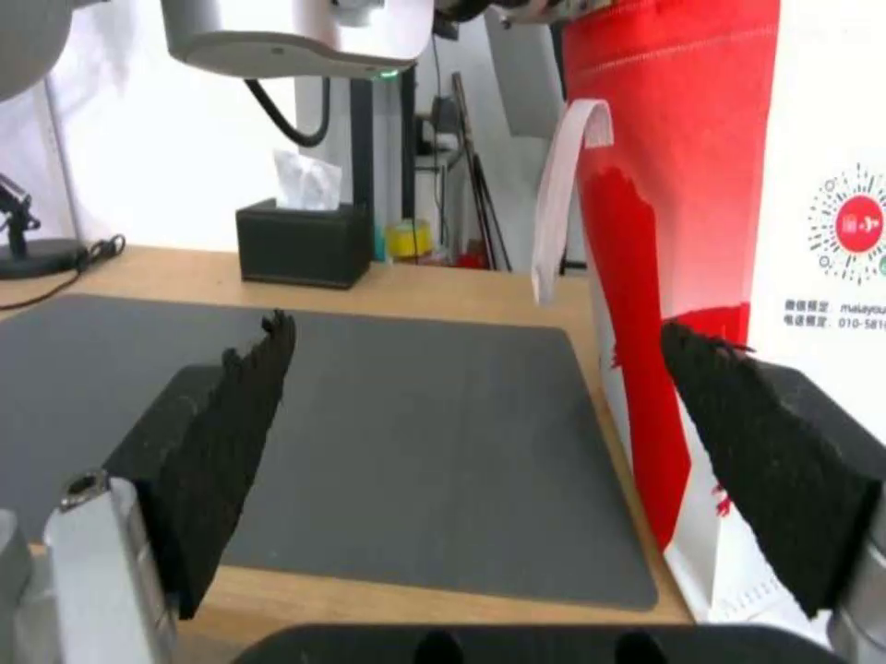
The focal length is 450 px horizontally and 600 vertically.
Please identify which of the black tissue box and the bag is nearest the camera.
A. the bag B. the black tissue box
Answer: A
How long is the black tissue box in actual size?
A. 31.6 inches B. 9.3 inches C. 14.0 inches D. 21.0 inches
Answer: B
